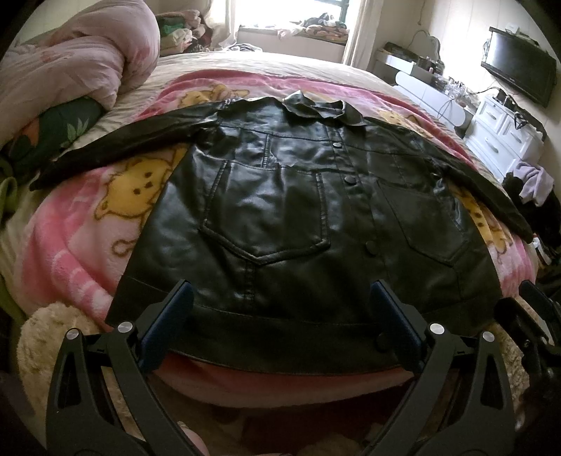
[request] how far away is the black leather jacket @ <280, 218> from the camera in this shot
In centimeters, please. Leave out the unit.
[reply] 22.5
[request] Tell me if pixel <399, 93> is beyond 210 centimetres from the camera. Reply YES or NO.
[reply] NO.
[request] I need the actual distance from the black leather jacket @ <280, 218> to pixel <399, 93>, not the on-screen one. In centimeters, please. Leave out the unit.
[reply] 133.6
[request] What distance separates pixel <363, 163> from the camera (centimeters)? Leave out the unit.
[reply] 34.6
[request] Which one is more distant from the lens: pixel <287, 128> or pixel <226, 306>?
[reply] pixel <287, 128>
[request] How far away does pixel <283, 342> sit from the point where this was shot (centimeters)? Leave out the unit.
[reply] 15.0
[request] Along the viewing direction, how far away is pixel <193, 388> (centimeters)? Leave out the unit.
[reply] 12.9
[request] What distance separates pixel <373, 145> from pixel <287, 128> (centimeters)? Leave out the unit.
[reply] 18.0
